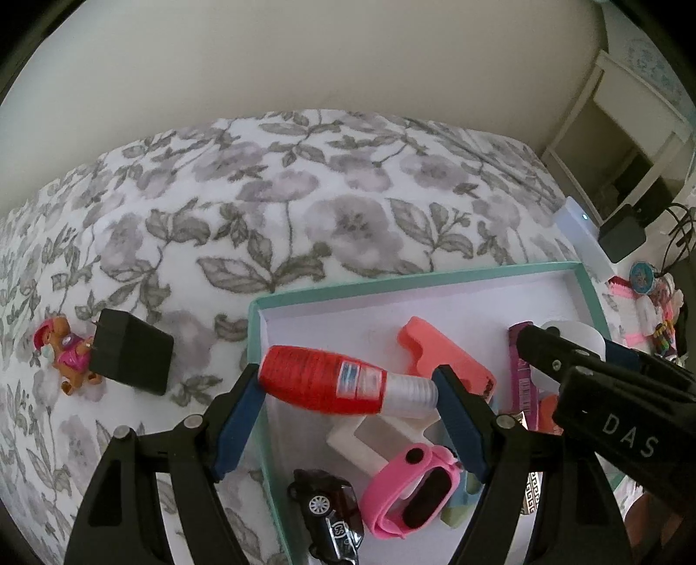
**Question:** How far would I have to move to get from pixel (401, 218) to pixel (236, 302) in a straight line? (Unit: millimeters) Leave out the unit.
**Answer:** 139

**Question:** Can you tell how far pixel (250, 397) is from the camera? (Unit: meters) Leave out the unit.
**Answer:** 0.09

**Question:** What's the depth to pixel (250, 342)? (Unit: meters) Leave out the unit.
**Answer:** 0.13

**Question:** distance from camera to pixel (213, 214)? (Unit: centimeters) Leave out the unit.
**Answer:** 19

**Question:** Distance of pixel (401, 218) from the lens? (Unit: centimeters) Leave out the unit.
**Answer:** 20

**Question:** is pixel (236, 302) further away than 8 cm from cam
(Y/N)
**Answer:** Y

